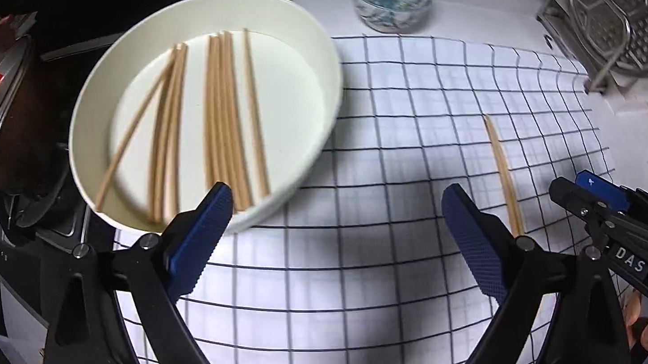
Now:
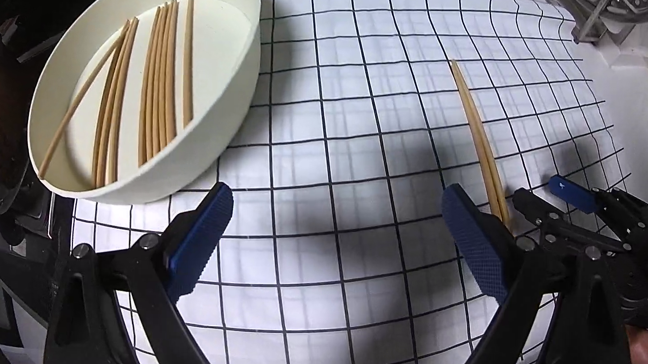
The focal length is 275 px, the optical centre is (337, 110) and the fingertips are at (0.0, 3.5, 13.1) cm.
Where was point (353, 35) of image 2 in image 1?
[403, 87]
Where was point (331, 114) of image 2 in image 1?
[388, 162]
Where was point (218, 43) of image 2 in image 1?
[281, 85]
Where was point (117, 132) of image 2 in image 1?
[175, 168]
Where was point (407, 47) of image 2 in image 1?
[449, 101]
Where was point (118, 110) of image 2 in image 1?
[174, 144]
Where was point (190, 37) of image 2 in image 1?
[250, 74]
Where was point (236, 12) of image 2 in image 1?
[294, 53]
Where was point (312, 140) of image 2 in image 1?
[372, 185]
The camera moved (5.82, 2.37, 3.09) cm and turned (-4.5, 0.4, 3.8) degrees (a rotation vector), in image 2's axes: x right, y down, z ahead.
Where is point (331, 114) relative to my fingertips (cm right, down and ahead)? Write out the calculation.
Same point in image 1: (388, 162)
Lens distortion: small
Corrected for the turn = (388, 162) rotated by (4.5, -0.4, -3.8) degrees = (388, 137)
Shift in x = 388 - 331 = 57 px
Pixels from centre = 388 - 337 = 51 px
Depth = (focal length * move right - pixels from centre * move ahead) / shift = (275 * 5.82 - 51 * 3.09) / 57 = (1600.5 - 157.59) / 57 = 1442.91 / 57 = 25.3 cm
Right of the camera = (x - centre x) * depth / focal length = (331 - 337) * 25.3 / 275 = -0.6 cm
Down from the camera = (y - centre y) * depth / focal length = (114 - 110) * 25.3 / 275 = 0.4 cm
From the fingertips = (right, down, depth) - fingertips = (-0.6, 0.4, 25.3) - (0.0, 3.5, 13.1) = (-0.6, -3.1, 12.2) cm
Between the fingers? no
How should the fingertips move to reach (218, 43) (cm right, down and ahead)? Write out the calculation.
Same point in image 1: (281, 85)
Lens distortion: too large to triangulate
Depth by eye: about 25.6 cm
Right of the camera: about -12.2 cm
Down from the camera: about -6.8 cm
From the fingertips = (right, down, depth) - fingertips = (-12.2, -6.8, 25.6) - (0.0, 3.5, 13.1) = (-12.2, -10.3, 12.5) cm
Between the fingers? no
